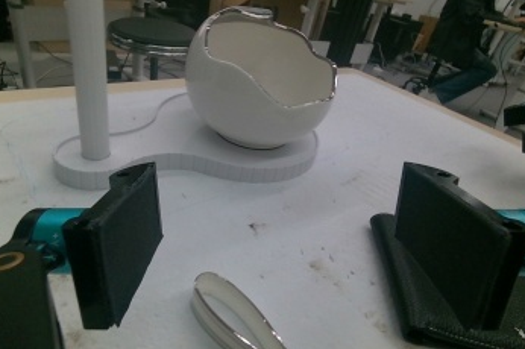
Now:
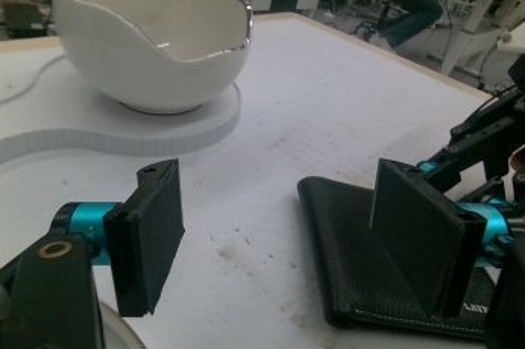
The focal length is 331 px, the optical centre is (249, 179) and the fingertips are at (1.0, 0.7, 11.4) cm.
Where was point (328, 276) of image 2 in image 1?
[405, 295]
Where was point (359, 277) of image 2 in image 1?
[433, 299]
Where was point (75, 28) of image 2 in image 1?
[202, 76]
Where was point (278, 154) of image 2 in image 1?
[351, 190]
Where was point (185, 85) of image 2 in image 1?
[283, 127]
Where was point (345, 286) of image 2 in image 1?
[419, 306]
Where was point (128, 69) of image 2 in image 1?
[241, 110]
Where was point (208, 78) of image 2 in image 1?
[298, 122]
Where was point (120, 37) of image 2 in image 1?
[241, 86]
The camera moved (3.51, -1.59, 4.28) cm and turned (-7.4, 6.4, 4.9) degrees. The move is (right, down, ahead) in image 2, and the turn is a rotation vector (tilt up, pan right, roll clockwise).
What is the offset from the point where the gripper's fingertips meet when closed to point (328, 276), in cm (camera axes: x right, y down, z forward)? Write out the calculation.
In image 1: (405, 295)
Lens distortion: small
Corrected for the turn = (405, 295) rotated by (7.4, -6.4, -4.9) degrees = (364, 234)
Shift in y = 234 − 276 = -42 px
Pixels from centre = 234 − 179 = 55 px
Depth = (focal length × move down − pixels from centre × move ahead) / shift = (331 × (-1.59) − 55 × 4.28) / (-42) = (-526.29 − 235.4) / (-42) = -761.69 / (-42) = 18.1 cm
Right of the camera = (x − centre x) × depth / focal length = (328 − 249) × 18.1 / 331 = 4.3 cm
Down from the camera = (y − centre y) × depth / focal length = (276 − 179) × 18.1 / 331 = 5.3 cm
From the fingertips = (right, down, depth) − fingertips = (4.3, 5.3, 18.1) − (1.0, 0.7, 11.4) = (3.3, 4.6, 6.7) cm
Is that point where the fingertips would close? no
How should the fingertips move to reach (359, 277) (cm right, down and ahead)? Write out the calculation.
In image 1: (433, 299)
Lens distortion: small
Corrected for the turn = (433, 299) rotated by (7.4, -6.4, -4.9) degrees = (389, 235)
Shift in y = 235 − 277 = -42 px
Pixels from centre = 235 − 179 = 56 px
Depth = (focal length × move down − pixels from centre × move ahead) / shift = (331 × (-1.59) − 56 × 4.28) / (-42) = (-526.29 − 239.68) / (-42) = -765.97 / (-42) = 18.2 cm
Right of the camera = (x − centre x) × depth / focal length = (359 − 249) × 18.2 / 331 = 6.0 cm
Down from the camera = (y − centre y) × depth / focal length = (277 − 179) × 18.2 / 331 = 5.4 cm
From the fingertips = (right, down, depth) − fingertips = (6.0, 5.4, 18.2) − (1.0, 0.7, 11.4) = (5.0, 4.7, 6.8) cm
Is that point where the fingertips would close? no
